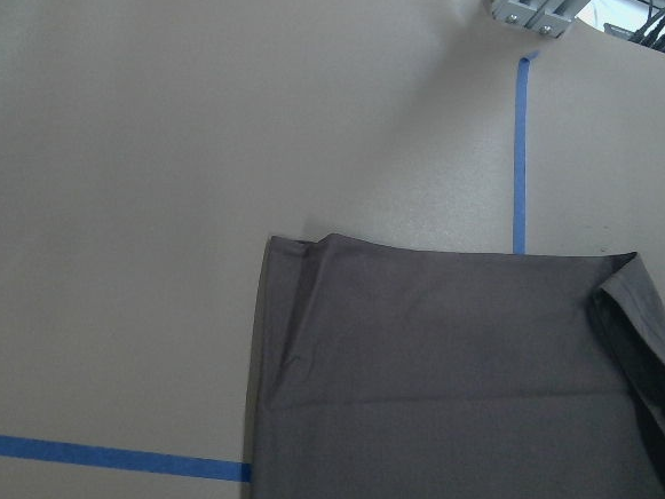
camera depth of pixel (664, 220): 44.1cm.
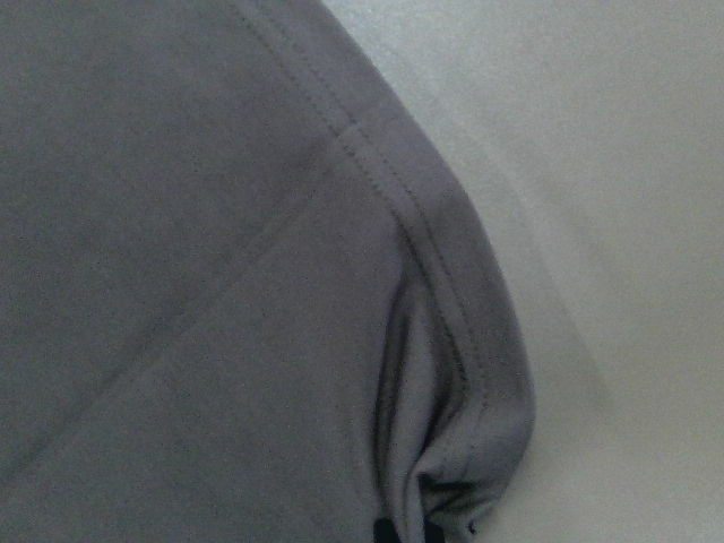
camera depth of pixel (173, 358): 16.2cm.
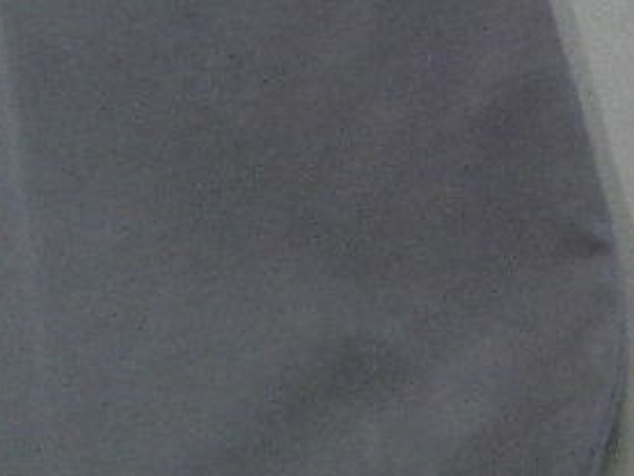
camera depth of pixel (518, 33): 21.3cm.
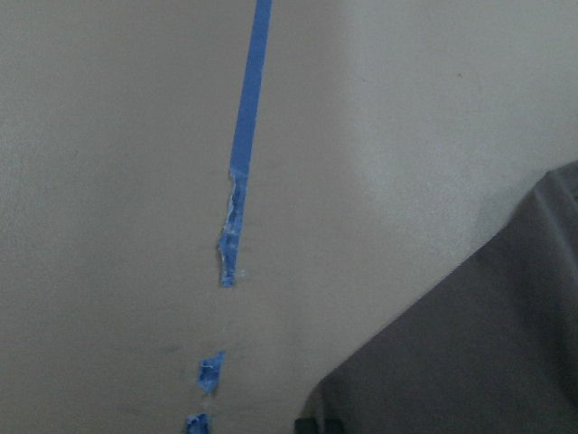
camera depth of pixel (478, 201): 21.1cm.
